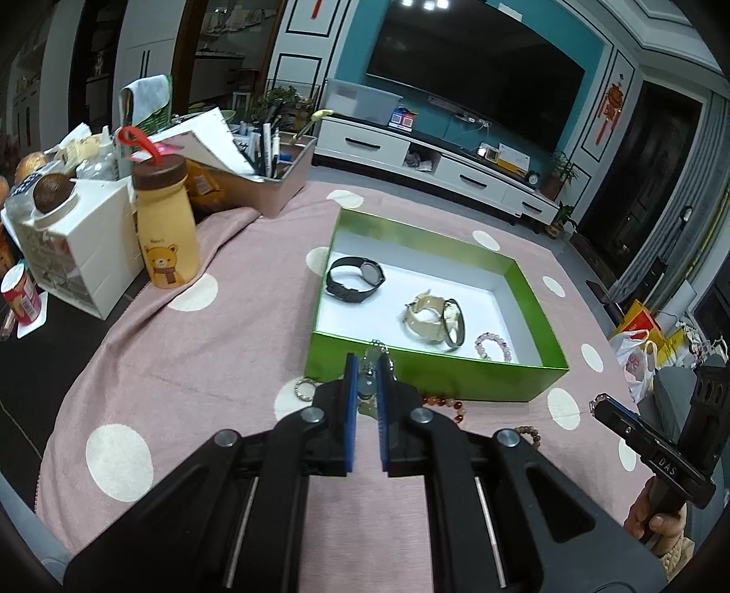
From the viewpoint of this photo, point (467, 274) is 41.1 cm away.
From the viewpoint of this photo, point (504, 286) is 40.1 cm away.
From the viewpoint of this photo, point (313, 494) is 17.2 cm away.
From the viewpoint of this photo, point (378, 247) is 38.6 cm away.
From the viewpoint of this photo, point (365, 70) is 155.6 cm away.
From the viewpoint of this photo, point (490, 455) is 6.4 cm away.
